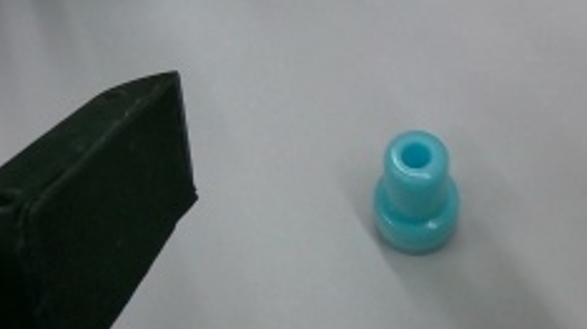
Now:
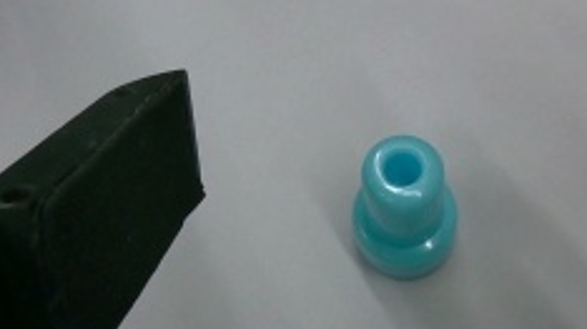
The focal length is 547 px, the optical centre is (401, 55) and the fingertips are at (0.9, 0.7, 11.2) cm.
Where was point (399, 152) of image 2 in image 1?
[412, 143]
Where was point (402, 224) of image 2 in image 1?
[414, 203]
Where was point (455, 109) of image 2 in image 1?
[458, 118]
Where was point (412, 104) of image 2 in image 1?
[422, 113]
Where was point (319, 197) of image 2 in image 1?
[345, 189]
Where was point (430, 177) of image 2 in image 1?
[437, 162]
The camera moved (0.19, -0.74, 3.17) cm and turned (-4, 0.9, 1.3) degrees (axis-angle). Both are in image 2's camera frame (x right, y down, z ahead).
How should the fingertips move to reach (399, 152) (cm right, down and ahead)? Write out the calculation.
Match in image 1: (412, 143)
Lens distortion: small
Without the rotation = (412, 143) rotated by (4, -0.9, -1.3) degrees = (405, 104)
Parallax in y = 104 - 152 = -48 px
Pixels from centre = 104 - 55 = 49 px
Depth = (focal length × move down - pixels from centre × move ahead) / parallax = (547 × (-0.74) - 49 × 3.17) / (-48) = (-404.78 - 155.33) / (-48) = -560.11 / (-48) = 11.7 cm
Right of the camera = (x - centre x) × depth / focal length = (399 - 401) × 11.7 / 547 = 0.0 cm
Down from the camera = (y - centre y) × depth / focal length = (152 - 55) × 11.7 / 547 = 2.1 cm
Offset = (right, down, depth) - fingertips = (0.0, 2.1, 11.7) - (0.9, 0.7, 11.2) = (-0.9, 1.4, 0.5) cm
Would the fingertips close on that exact spot? maybe
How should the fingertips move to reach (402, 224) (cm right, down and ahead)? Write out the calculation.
Match in image 1: (414, 203)
Lens distortion: small
Without the rotation = (414, 203) rotated by (4, -0.9, -1.3) degrees = (408, 162)
Parallax in y = 162 - 224 = -62 px
Pixels from centre = 162 - 55 = 107 px
Depth = (focal length × move down - pixels from centre × move ahead) / parallax = (547 × (-0.74) - 107 × 3.17) / (-62) = (-404.78 - 339.19) / (-62) = -743.97 / (-62) = 12.0 cm
Right of the camera = (x - centre x) × depth / focal length = (402 - 401) × 12.0 / 547 = 0.0 cm
Down from the camera = (y - centre y) × depth / focal length = (224 - 55) × 12.0 / 547 = 3.7 cm
Offset = (right, down, depth) - fingertips = (0.0, 3.7, 12.0) - (0.9, 0.7, 11.2) = (-0.9, 3.0, 0.8) cm
Would the fingertips close on that exact spot? no
